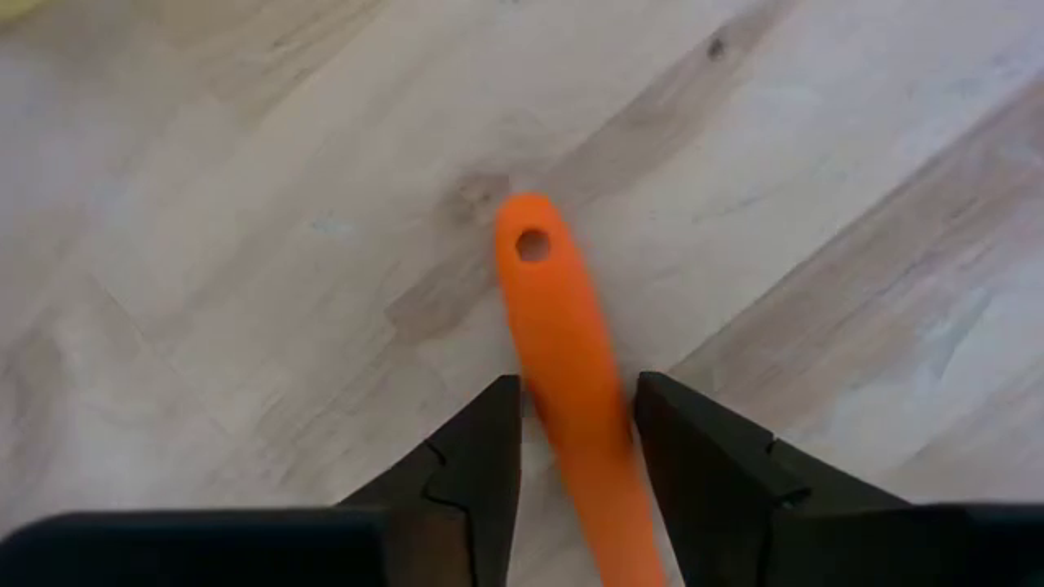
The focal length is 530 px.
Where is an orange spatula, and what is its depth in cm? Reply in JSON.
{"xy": [563, 375], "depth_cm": 10.5}
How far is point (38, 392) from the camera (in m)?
0.124
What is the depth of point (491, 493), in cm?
7.0
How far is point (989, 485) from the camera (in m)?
0.106
